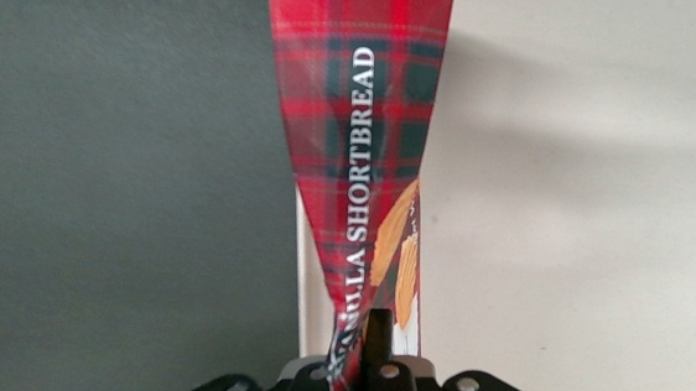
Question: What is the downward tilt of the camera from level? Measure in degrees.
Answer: 76 deg

